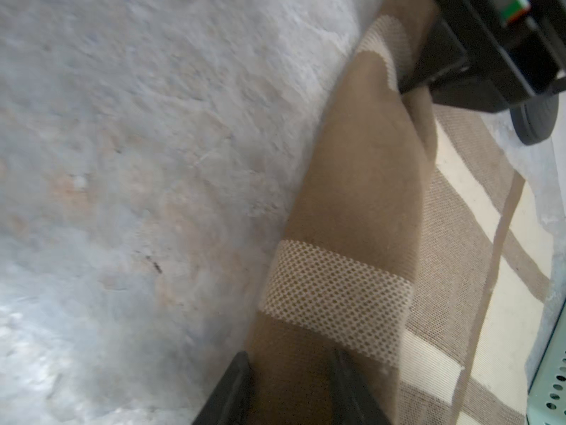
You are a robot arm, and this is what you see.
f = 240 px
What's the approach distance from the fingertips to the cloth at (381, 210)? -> Roughly 46 millimetres.
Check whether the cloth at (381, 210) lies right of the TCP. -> Yes
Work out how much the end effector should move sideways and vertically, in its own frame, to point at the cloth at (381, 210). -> 43 millimetres to the right; 39 millimetres up.
